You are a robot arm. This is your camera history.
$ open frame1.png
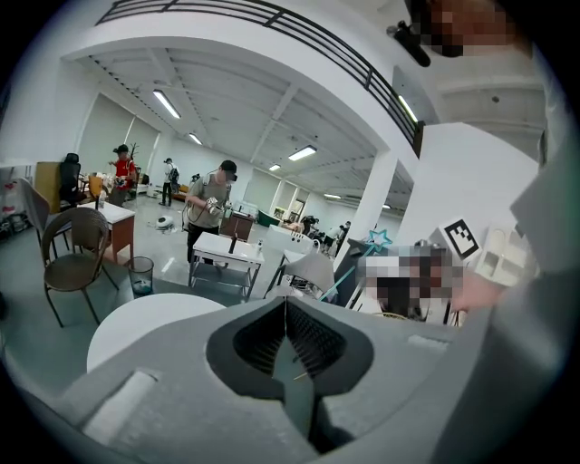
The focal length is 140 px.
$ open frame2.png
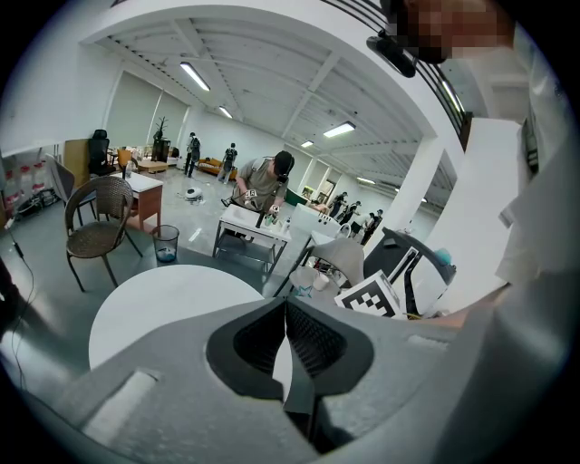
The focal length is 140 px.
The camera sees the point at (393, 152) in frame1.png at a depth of 150 centimetres.
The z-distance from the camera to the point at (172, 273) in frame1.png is 154 centimetres.
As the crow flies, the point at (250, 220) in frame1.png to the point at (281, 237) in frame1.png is 118 centimetres.
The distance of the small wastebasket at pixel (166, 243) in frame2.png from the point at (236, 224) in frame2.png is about 65 centimetres.
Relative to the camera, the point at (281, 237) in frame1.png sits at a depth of 420 centimetres.
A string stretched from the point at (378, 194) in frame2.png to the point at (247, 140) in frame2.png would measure 520 centimetres.
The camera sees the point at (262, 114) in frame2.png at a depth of 372 centimetres.
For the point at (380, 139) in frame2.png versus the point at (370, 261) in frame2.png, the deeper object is the point at (380, 139) in frame2.png.
